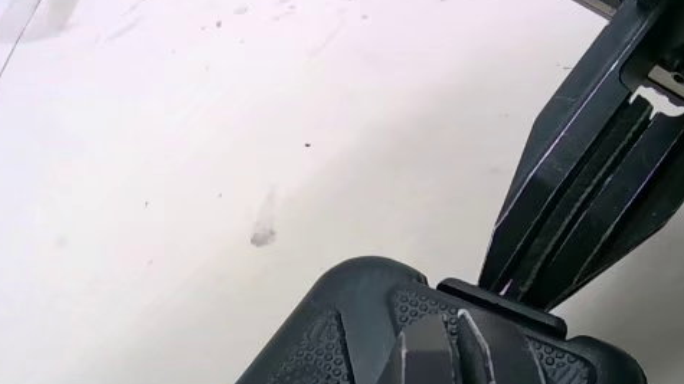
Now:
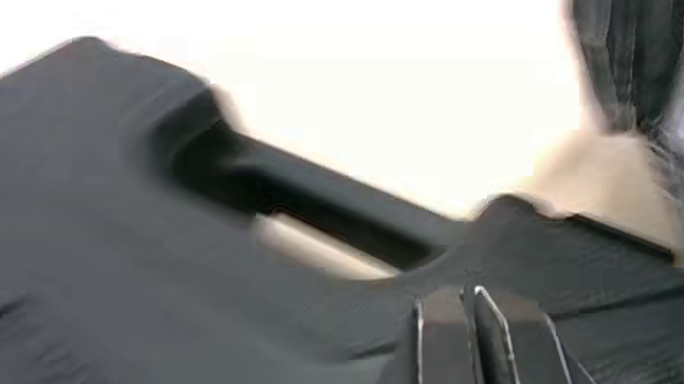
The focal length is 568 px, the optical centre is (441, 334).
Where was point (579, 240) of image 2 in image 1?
moved
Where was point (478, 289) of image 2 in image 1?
on the gripper
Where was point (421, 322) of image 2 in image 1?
on the gripper
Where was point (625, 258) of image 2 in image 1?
moved
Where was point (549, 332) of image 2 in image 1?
on the gripper
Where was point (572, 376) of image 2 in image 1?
on the gripper
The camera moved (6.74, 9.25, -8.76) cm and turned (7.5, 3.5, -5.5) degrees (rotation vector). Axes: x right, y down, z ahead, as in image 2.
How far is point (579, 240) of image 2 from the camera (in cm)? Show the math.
Same point in image 1: it moved, so can't triangulate
Depth by eye ≈ 15.7 cm
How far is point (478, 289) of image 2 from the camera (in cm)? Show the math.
Same point in image 1: it moves with the camera, so can't triangulate
Depth by eye ≈ 9.0 cm
